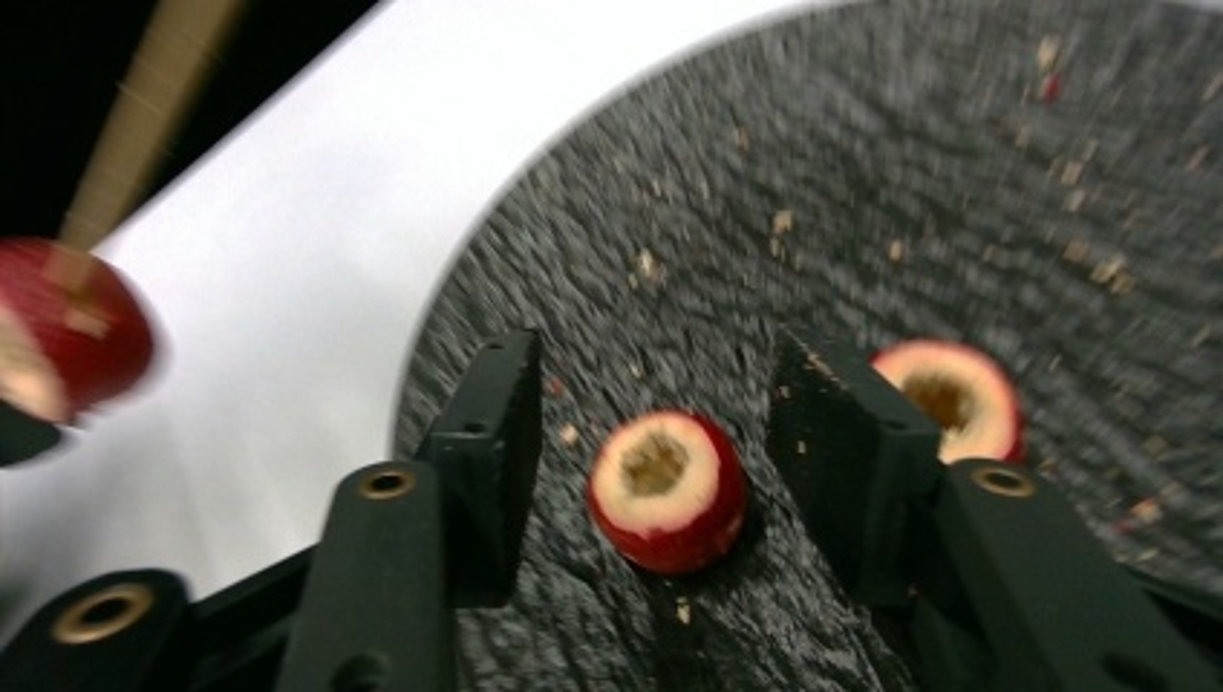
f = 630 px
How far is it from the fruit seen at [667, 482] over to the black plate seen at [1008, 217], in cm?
Approximately 9.3 cm
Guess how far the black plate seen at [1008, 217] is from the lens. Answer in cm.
Approximately 13.4 cm
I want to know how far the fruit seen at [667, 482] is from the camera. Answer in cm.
Approximately 11.6 cm
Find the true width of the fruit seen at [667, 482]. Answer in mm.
Approximately 31 mm
